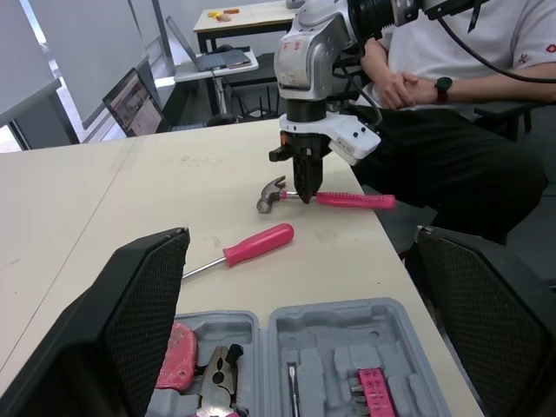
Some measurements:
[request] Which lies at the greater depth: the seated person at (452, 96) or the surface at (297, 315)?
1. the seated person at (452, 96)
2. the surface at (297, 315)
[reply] 1
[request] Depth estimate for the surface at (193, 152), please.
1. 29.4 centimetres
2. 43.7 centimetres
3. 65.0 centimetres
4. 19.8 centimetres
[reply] 3
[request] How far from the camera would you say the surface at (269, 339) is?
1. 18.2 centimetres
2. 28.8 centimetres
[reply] 2
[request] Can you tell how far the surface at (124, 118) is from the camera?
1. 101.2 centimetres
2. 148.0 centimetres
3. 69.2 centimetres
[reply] 1
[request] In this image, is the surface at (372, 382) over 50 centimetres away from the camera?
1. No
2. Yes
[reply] 1
